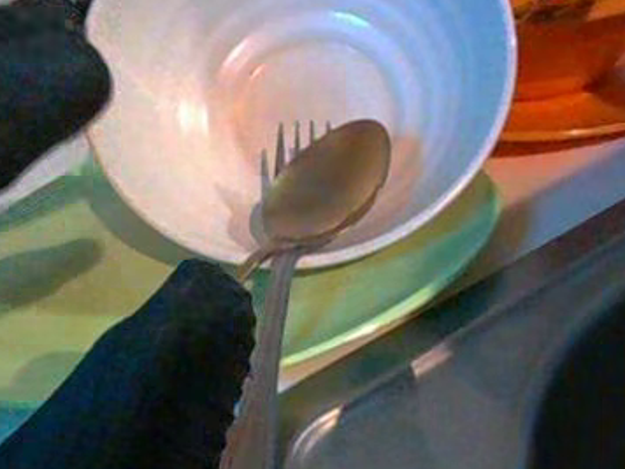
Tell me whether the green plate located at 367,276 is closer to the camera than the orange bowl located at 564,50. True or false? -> True
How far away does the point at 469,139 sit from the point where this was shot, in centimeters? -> 24.7 cm
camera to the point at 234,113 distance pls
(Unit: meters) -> 0.297 m
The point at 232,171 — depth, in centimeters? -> 28.9 cm
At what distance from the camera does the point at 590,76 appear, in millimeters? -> 335 mm
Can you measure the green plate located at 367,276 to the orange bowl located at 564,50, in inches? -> 6.1 in
